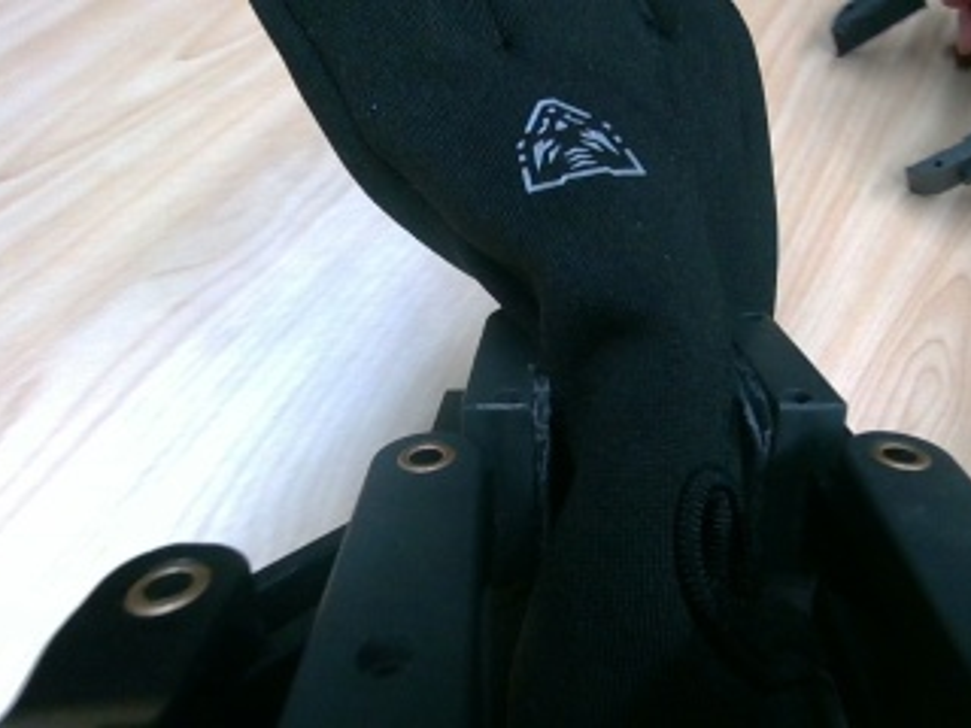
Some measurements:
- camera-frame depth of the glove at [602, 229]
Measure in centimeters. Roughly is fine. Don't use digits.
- Nine centimetres
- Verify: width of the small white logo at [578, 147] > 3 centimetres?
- Nope
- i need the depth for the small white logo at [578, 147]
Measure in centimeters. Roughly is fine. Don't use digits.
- Nine centimetres
